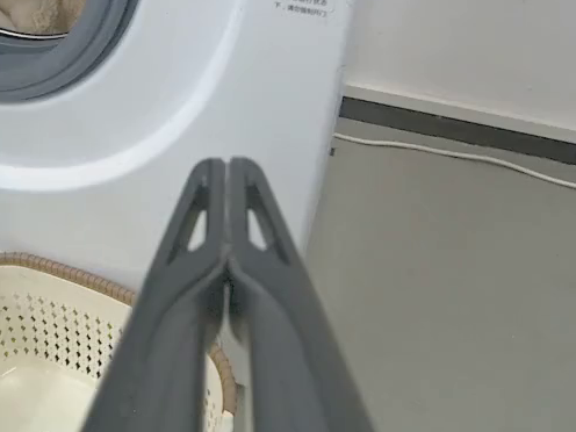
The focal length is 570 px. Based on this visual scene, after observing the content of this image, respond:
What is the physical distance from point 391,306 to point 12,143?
1.624 feet

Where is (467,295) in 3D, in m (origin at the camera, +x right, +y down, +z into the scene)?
(0.226, 0.100, 0.776)

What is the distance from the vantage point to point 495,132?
0.91 m

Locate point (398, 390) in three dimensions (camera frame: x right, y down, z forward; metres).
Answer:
(0.121, 0.195, 0.674)

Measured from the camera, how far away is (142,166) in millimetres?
436

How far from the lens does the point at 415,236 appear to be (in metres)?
0.83

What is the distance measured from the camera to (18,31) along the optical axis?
1.676 feet

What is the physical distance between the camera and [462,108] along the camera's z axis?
90.5 centimetres

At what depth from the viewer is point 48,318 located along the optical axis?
57.3cm

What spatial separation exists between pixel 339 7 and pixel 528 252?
0.61 m

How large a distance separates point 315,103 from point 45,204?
0.27 meters

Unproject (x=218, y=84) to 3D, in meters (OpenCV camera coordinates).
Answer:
(-0.047, -0.088, 0.373)

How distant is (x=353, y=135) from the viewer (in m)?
0.95

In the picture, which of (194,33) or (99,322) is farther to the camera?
(99,322)

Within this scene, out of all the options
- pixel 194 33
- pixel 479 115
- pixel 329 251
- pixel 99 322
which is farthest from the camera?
pixel 479 115

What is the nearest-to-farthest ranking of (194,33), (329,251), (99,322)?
(194,33) < (99,322) < (329,251)

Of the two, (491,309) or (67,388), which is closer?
(67,388)

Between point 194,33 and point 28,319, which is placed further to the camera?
point 28,319

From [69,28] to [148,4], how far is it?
243mm

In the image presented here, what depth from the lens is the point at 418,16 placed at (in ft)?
2.74

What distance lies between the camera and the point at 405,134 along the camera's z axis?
0.96 metres

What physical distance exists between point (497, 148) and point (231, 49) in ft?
2.24

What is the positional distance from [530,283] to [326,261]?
266 millimetres
